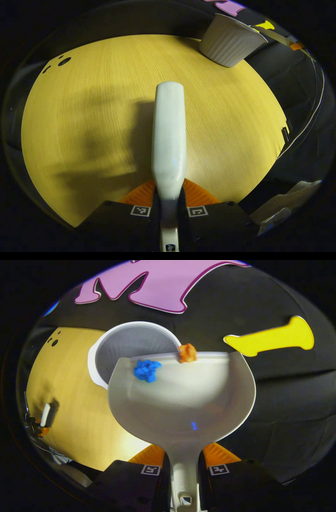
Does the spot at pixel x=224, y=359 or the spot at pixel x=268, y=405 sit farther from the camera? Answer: the spot at pixel x=268, y=405
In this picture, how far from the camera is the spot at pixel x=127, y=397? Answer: roughly 0.180m
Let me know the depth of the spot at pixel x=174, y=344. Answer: roughly 0.303m
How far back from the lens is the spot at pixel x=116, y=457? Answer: roughly 0.359m
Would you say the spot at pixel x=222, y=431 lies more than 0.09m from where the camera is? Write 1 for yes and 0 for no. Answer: 1
